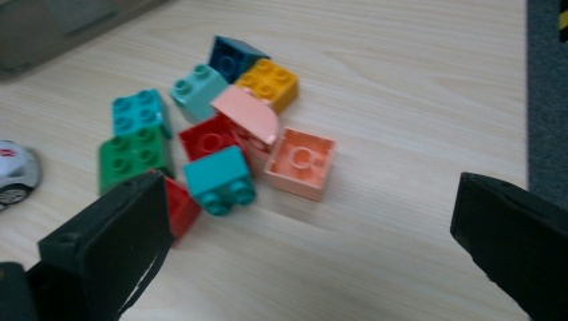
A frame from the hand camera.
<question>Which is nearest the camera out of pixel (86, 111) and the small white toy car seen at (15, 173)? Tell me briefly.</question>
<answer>Looks like the small white toy car seen at (15, 173).</answer>
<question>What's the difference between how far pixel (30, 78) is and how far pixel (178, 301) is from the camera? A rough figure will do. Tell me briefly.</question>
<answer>3 inches more distance.</answer>
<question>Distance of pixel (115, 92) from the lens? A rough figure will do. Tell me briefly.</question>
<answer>Estimated at 9 inches.</answer>
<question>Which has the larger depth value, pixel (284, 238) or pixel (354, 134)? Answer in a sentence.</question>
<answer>Pixel (354, 134) is deeper.</answer>
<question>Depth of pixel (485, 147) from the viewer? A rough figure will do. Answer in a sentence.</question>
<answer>The camera is 7 inches from pixel (485, 147).</answer>
